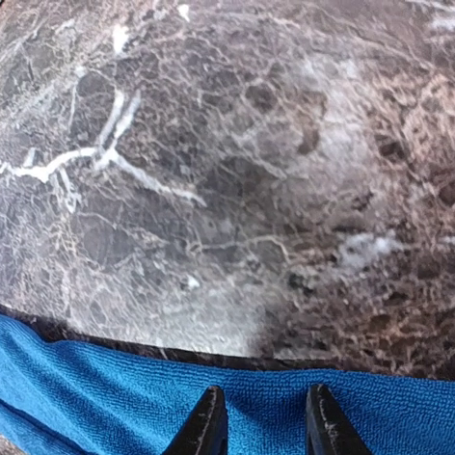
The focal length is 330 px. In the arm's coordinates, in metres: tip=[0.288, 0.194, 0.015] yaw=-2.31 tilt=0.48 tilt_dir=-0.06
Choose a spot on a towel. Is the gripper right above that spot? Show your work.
Towel: pixel (71, 400)
Going straight down, the gripper lands at: (267, 397)
Gap right in the image ≈ -0.095 m
Gap up in the image ≈ -0.029 m
Image right, in the arm's axes = (cos(yaw), sin(yaw)) = (cos(-2.31), sin(-2.31)) = (-0.674, -0.739)
Image up, in the arm's axes = (-sin(yaw), cos(yaw)) = (0.739, -0.674)
Move = gap right · image right + gap up · image up = -0.095 · (-0.674, -0.739) + (-0.029) · (0.739, -0.674) = (0.043, 0.090) m
Goal = tip + move = (0.288, 0.194) + (0.043, 0.090) = (0.331, 0.284) m
Distance to move = √(0.043² + 0.090²) = 0.100 m
Lined up (within 0.02 m)? 0.100 ≥ 0.02, so no
